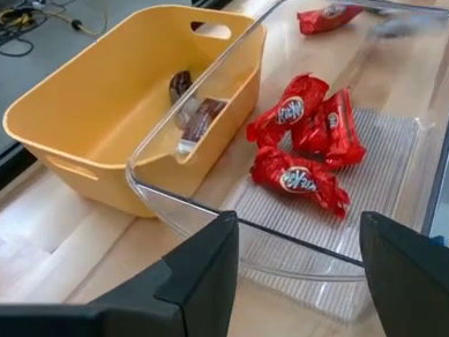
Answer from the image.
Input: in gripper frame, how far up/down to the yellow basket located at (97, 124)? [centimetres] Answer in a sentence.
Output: Shift 3.1 cm down.
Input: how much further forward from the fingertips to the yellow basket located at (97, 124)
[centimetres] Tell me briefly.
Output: Around 24.4 cm to go.
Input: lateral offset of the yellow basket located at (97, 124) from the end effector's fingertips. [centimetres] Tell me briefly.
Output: Something like 17.0 cm left.
